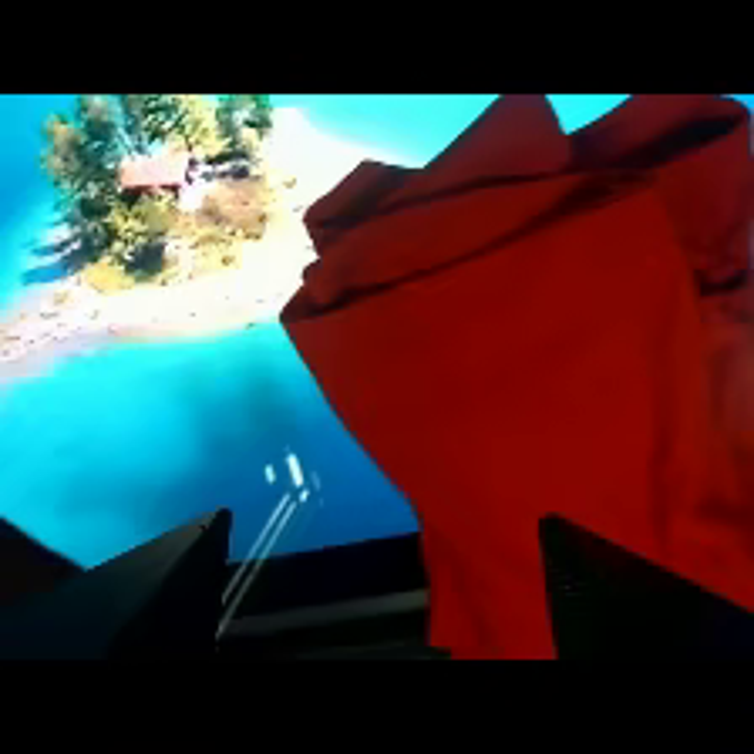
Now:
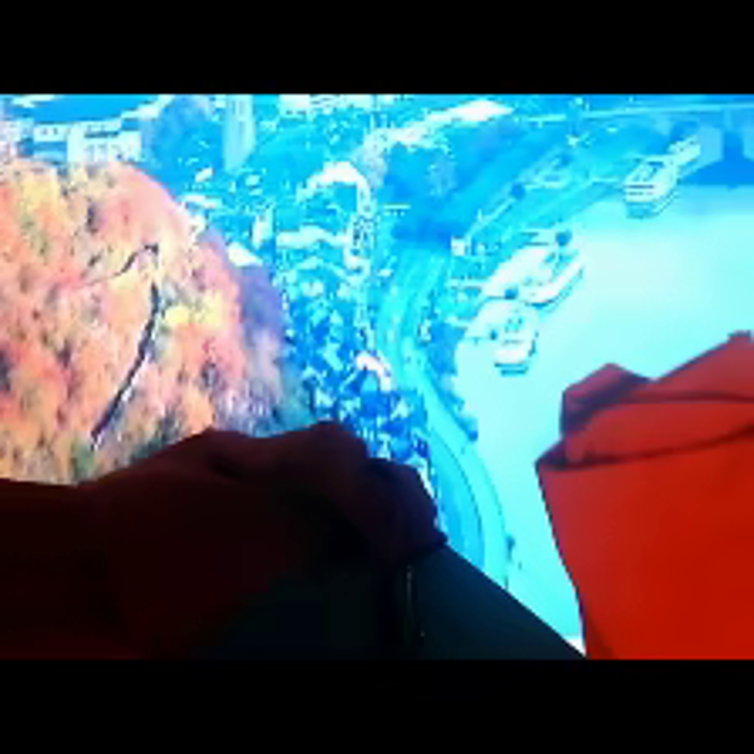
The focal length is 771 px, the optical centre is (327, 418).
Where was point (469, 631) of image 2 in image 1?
on the gripper
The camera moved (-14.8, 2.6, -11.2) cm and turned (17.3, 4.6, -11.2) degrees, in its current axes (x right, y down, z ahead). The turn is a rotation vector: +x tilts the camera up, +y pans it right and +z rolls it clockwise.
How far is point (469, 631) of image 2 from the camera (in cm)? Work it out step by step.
Match in image 1: it moves with the camera, so can't triangulate
Depth by eye ≈ 11.0 cm
